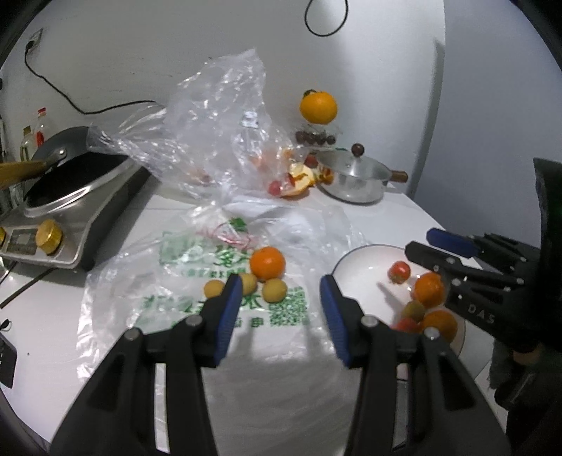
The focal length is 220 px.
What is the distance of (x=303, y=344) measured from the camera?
0.182 meters

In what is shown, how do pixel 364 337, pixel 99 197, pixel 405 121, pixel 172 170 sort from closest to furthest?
pixel 364 337 < pixel 99 197 < pixel 172 170 < pixel 405 121

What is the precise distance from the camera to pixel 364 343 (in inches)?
2.65

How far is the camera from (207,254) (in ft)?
0.856

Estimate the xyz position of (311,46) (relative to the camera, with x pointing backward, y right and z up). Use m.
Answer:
(-0.458, 0.092, 0.524)

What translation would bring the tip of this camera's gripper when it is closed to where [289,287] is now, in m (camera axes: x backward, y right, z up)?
(-0.109, 0.012, -0.034)

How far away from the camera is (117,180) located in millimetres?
262

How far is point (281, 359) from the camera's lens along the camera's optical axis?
0.551ft

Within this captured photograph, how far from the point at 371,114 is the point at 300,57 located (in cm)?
31.3

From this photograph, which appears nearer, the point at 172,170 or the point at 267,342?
the point at 267,342

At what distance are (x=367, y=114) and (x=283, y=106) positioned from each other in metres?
0.301

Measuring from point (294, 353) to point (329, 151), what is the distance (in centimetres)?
41.1

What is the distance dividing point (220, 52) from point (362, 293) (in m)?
0.633

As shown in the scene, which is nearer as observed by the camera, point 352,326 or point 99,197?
point 352,326

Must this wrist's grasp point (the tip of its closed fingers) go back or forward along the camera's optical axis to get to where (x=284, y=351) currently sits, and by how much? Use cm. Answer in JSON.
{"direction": "forward", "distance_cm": 4.4}

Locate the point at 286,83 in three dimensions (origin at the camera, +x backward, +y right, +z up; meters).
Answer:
(-0.517, 0.019, 0.410)

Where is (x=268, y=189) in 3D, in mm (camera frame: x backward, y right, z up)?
(-369, -19, 64)

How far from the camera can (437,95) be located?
587 mm

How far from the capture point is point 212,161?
316 mm

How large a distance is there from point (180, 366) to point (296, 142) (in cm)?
55.5

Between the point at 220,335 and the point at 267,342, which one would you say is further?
the point at 267,342

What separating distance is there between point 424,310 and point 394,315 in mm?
36

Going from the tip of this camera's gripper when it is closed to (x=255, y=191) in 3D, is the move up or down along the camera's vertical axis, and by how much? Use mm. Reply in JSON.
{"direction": "up", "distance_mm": 93}

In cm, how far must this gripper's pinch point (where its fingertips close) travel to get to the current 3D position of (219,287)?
10.0

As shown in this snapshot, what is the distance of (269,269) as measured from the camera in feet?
0.743

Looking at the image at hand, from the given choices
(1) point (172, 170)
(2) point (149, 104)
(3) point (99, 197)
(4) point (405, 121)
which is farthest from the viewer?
(4) point (405, 121)

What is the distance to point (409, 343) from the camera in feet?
0.213
